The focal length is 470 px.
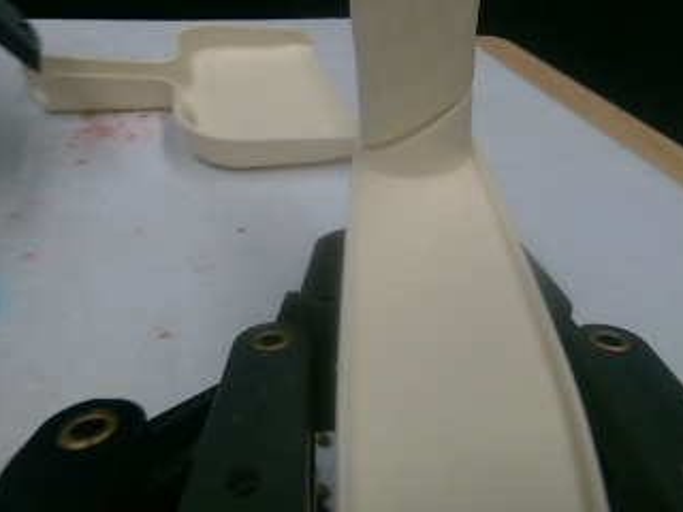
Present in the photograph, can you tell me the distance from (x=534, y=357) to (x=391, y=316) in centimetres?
2.4

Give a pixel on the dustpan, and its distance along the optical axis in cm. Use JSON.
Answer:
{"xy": [246, 97], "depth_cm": 31.0}

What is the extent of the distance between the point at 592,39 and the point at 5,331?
1.381m

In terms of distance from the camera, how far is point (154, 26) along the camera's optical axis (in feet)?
1.276

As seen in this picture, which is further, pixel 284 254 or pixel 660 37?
pixel 660 37

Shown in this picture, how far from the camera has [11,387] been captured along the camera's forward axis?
0.505 ft

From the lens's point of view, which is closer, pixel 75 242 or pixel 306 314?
pixel 306 314

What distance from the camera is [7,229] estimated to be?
0.206m

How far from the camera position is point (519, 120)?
1.083 feet

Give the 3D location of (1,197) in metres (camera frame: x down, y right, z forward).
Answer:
(-0.027, -0.153, 0.221)

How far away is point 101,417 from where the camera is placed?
6.4 centimetres

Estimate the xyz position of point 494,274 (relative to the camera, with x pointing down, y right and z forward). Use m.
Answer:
(0.003, 0.027, 0.081)

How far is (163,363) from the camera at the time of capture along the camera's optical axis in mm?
164

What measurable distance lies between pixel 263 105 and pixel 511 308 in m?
0.264

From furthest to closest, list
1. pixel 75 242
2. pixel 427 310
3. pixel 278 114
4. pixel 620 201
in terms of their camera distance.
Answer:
pixel 278 114, pixel 620 201, pixel 75 242, pixel 427 310

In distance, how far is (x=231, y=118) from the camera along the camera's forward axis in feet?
0.944

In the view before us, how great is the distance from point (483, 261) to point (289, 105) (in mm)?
253

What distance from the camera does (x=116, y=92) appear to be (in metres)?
0.276
